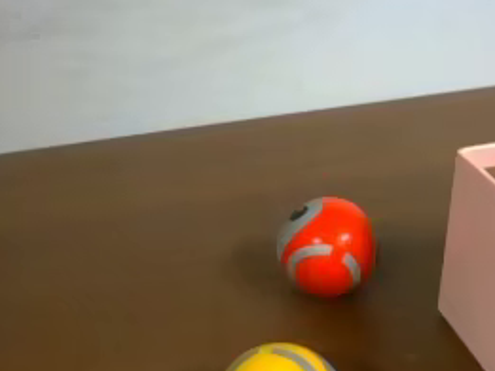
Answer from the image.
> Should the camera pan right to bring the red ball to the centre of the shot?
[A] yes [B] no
[A] yes
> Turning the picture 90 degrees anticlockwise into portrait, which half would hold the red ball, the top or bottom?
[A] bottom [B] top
[B] top
